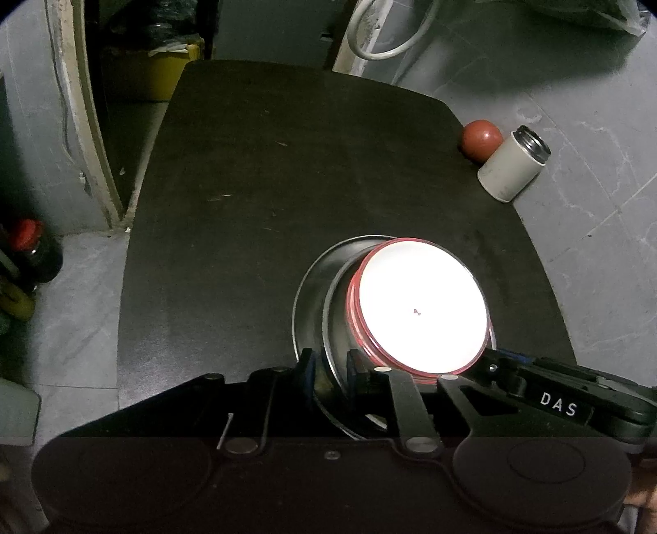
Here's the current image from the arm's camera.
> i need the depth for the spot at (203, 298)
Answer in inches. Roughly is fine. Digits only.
8
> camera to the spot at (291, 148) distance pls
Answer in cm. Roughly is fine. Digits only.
32
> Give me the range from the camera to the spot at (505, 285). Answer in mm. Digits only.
317
